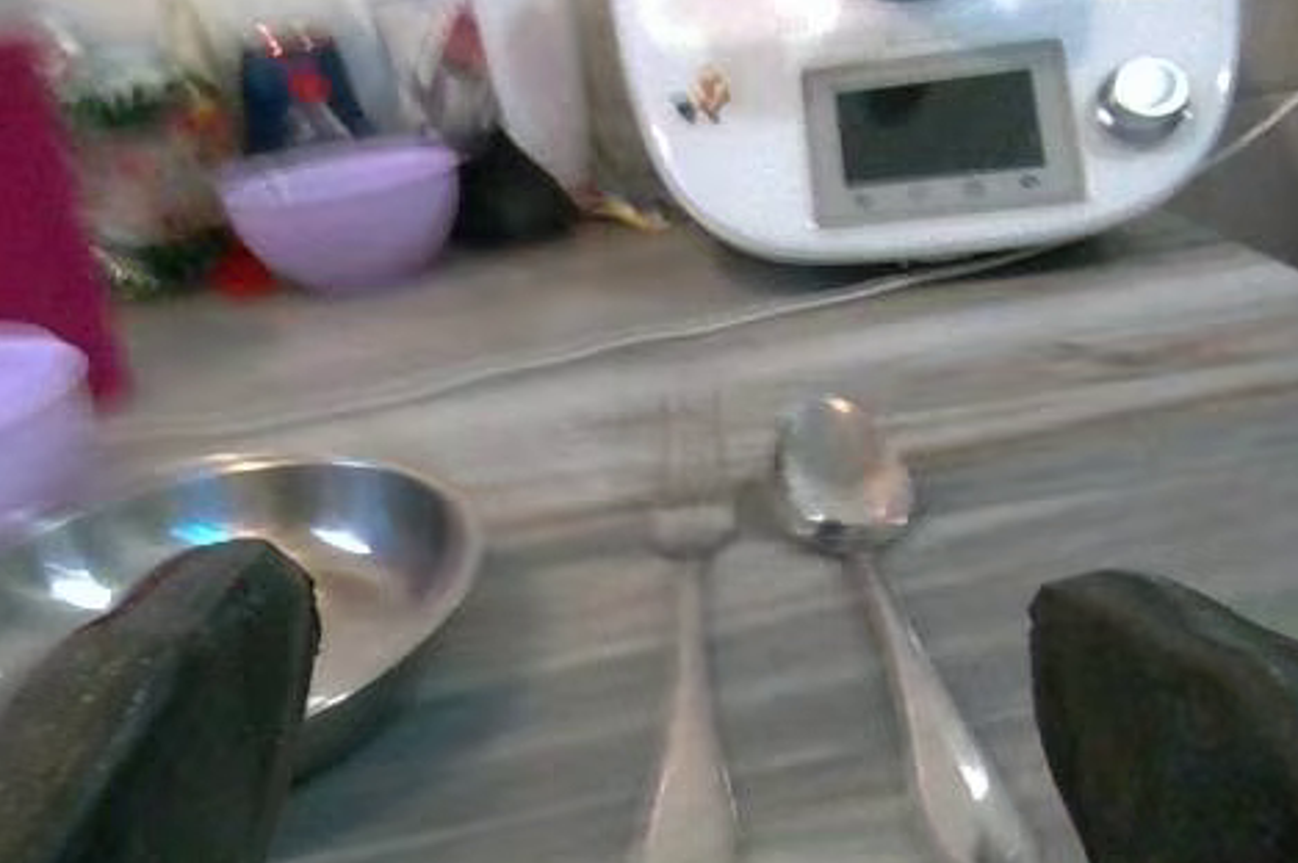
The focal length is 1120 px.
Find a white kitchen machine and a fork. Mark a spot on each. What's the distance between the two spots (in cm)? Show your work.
White kitchen machine: pixel (931, 48), depth ≈ 53.2 cm
Fork: pixel (687, 715), depth ≈ 26.3 cm
Difference in the image plane ≈ 30.6 cm
Depth difference = 53.2 − 26.3 = 26.9 cm
Straight-line distance = √(difference in the image plane² + depth difference²) = √(30.6² + 26.9²) = 40.7 cm
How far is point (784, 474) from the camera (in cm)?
33.6
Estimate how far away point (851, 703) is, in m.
0.259
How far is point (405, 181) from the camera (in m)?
0.620
